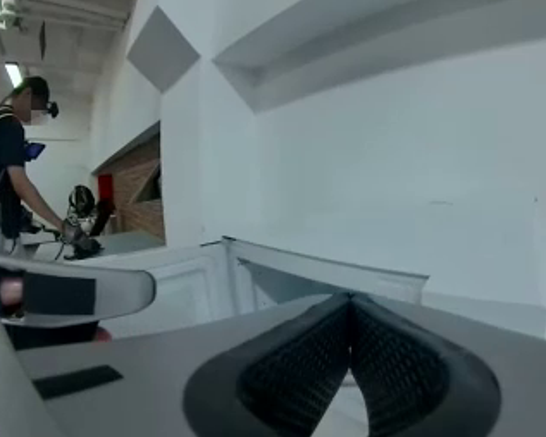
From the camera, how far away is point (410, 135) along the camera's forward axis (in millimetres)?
453

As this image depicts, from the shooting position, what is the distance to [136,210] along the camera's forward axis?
2.344 m

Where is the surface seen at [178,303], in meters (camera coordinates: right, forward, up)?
(-0.151, 0.427, -0.134)

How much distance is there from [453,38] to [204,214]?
76.7 centimetres

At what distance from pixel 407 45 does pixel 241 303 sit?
613mm

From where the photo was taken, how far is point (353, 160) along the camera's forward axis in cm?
57.1

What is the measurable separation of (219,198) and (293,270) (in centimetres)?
50.5

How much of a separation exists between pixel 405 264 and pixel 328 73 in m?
0.540

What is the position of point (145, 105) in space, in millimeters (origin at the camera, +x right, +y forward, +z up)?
(-770, 1438, 609)

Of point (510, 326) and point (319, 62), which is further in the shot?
point (319, 62)

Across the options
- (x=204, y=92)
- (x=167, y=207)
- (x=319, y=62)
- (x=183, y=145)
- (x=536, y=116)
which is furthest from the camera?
(x=167, y=207)

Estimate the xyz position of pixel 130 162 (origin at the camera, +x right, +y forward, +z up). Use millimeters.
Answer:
(-1385, 2469, 477)

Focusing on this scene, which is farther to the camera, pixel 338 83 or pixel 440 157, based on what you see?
pixel 338 83

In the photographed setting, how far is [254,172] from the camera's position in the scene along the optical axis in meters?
0.859

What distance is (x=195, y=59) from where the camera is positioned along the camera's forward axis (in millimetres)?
736

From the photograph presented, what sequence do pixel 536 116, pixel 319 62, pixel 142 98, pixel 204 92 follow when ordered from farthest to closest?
pixel 142 98 > pixel 204 92 > pixel 319 62 > pixel 536 116

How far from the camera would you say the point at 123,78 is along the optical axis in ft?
6.724

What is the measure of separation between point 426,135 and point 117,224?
3626 mm

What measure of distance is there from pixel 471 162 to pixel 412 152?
12.2cm

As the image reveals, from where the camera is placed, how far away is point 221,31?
663mm

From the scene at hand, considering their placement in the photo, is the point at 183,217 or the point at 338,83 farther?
the point at 183,217

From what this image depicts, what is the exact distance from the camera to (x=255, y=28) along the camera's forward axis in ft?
1.795

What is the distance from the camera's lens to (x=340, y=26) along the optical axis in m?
0.519
